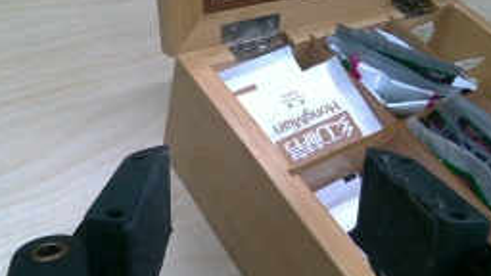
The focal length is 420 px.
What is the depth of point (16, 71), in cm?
26.8
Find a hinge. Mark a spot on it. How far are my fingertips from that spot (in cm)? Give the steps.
Where the fingertips would meet: pixel (267, 186), depth ≈ 11.4 cm
Hinge: pixel (250, 37), depth ≈ 21.8 cm
Ahead = object depth - fingertip depth = 21.8 - 11.4 = 10.4 cm
Right of the fingertips ≈ 0.0 cm
Down from the fingertips ≈ -7.1 cm
Distance = √(ahead² + right² + down²) = √(10.4² + 0.0² + (-7.1)²) = 12.6 cm
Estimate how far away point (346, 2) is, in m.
0.25
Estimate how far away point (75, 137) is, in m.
0.25
